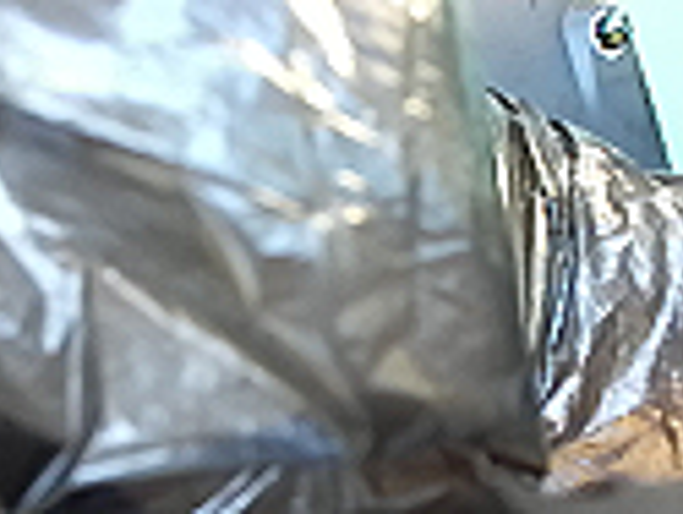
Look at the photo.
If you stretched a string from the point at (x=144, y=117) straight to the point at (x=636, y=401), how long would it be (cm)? 13.6 centimeters
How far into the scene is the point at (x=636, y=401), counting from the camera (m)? 0.132 meters
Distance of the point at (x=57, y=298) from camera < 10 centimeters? yes
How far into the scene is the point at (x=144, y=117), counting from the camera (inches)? 3.0 inches
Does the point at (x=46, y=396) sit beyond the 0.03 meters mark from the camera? yes
